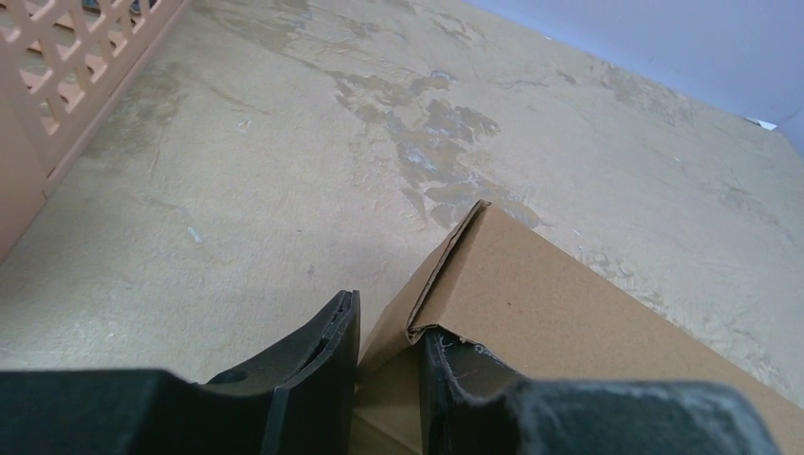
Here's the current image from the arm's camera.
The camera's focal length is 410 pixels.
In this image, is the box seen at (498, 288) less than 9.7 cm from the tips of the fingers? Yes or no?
Yes
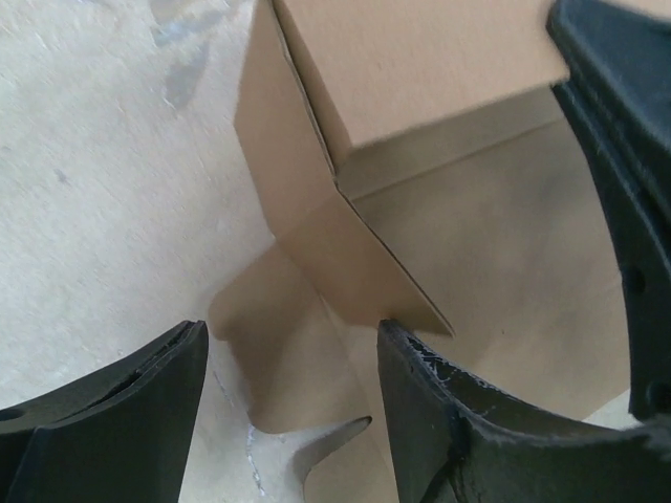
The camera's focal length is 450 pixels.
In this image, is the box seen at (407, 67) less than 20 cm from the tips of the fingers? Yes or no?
Yes
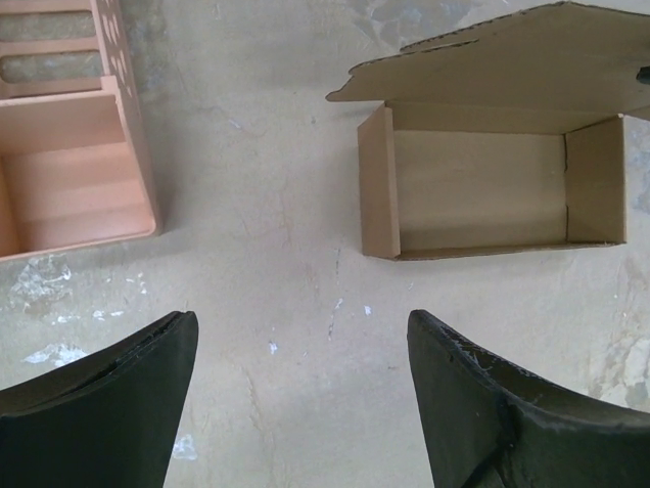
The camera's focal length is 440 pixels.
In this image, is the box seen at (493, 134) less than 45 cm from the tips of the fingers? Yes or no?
Yes
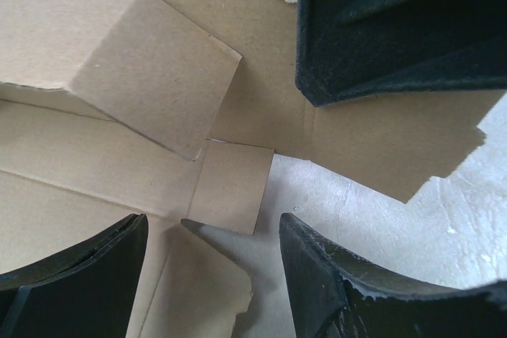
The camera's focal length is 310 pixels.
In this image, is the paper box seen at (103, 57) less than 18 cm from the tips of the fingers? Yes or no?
Yes
